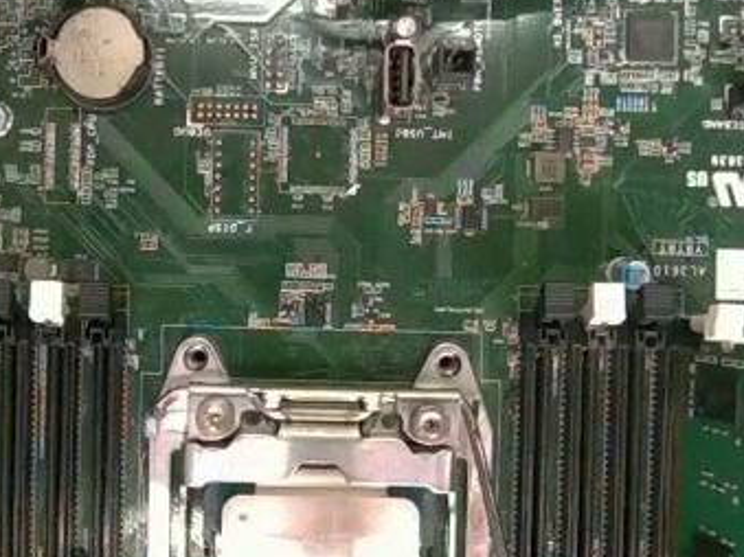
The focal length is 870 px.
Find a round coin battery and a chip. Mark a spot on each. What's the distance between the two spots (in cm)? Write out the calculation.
Round coin battery: at (97, 53), depth ~ 18.8 cm
Chip: at (314, 525), depth ~ 18.5 cm
Offset in the image plane ~ 11.1 cm
Depth offset = 18.8 - 18.5 = 0.3 cm
Straight-line distance = sqrt(offset in the image plane**2 + depth offset**2) = sqrt(11.1**2 + 0.3**2) = 11.1 cm
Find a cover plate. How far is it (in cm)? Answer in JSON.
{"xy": [314, 417], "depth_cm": 18.7}
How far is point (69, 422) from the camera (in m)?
0.192
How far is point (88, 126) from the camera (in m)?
0.194
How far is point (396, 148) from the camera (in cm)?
19.4
